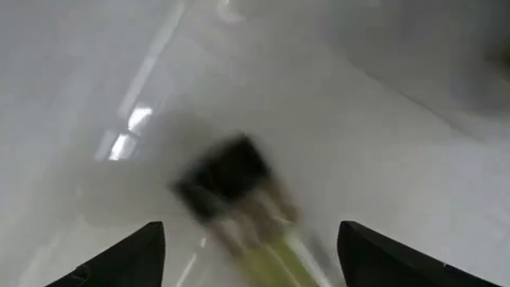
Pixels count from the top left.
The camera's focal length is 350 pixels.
1. Which horizontal and vertical shift centers the end effector on the black lid at [206, 181]?
(A) left: 0.020 metres, then up: 0.002 metres
(B) right: 0.020 metres, then up: 0.002 metres
(A)
2. Quick check: fingertips to the black lid at [206, 181], along the approach axis, how far?
(A) 0.049 metres
(B) 0.034 metres
(A)
